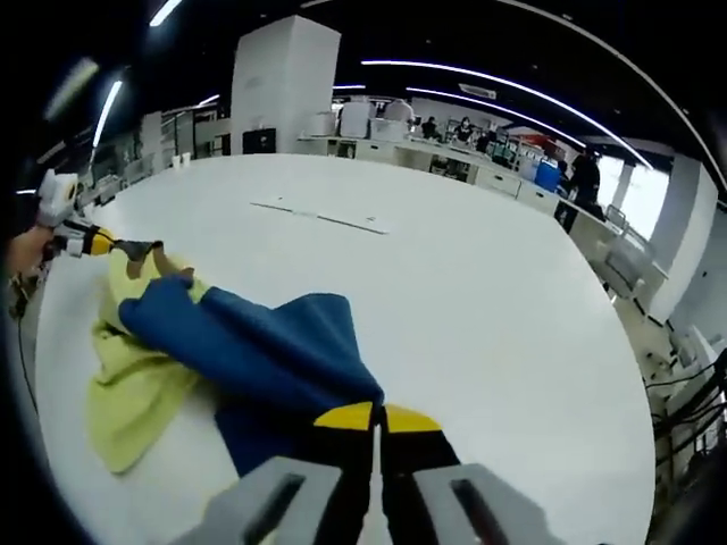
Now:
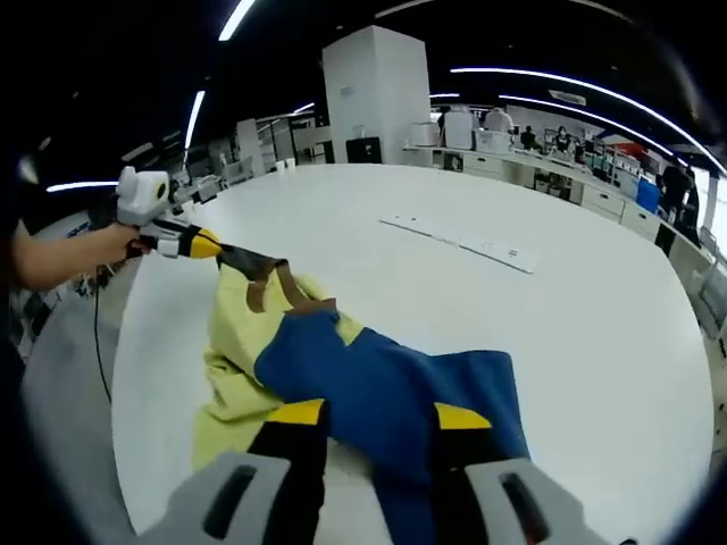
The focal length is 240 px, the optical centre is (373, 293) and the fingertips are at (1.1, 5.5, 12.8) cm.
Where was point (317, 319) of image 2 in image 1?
[173, 282]
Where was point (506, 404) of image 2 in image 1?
[342, 337]
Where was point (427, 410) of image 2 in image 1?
[256, 345]
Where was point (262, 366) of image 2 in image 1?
[125, 319]
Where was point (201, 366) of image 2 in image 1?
[90, 338]
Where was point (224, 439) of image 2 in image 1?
[106, 401]
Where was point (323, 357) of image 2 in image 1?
[175, 310]
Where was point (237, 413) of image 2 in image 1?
[113, 373]
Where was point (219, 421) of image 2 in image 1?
[102, 386]
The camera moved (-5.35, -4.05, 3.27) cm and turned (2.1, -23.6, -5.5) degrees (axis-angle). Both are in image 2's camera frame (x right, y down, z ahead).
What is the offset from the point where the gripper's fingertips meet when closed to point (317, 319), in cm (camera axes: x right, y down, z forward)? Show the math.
Match in image 1: (173, 282)
Lens distortion: too large to triangulate
Depth: about 18.5 cm
Right of the camera = (x - centre x) * depth / focal length = (317 - 373) * 18.5 / 240 = -4.3 cm
Down from the camera = (y - centre y) * depth / focal length = (319 - 293) * 18.5 / 240 = 2.0 cm
From the fingertips = (right, down, depth) - fingertips = (-4.3, 2.0, 18.5) - (1.1, 5.5, 12.8) = (-5.4, -3.5, 5.7) cm
Is that point where the fingertips would close? no
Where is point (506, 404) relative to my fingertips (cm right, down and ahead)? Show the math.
Match in image 1: (342, 337)
Lens distortion: too large to triangulate
Depth: about 14.9 cm
Right of the camera: about 10.2 cm
Down from the camera: about 8.6 cm
From the fingertips = (right, down, depth) - fingertips = (10.2, 8.6, 14.9) - (1.1, 5.5, 12.8) = (9.1, 3.1, 2.1) cm
Is that point where the fingertips would close? no
